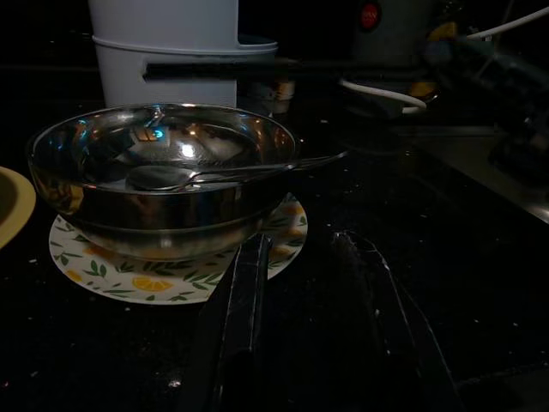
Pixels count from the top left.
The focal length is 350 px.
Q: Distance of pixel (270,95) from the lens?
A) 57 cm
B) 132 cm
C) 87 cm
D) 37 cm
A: A
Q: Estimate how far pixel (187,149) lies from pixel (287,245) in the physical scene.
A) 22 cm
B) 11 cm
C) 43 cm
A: B
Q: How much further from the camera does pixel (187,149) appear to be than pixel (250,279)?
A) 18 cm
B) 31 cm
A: A
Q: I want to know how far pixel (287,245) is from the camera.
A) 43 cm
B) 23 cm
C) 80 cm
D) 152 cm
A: B
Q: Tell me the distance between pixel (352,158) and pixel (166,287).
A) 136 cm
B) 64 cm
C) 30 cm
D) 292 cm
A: C
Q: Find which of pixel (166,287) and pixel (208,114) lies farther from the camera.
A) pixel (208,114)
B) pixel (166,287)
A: A
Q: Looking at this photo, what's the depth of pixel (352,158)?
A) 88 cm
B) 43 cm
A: B
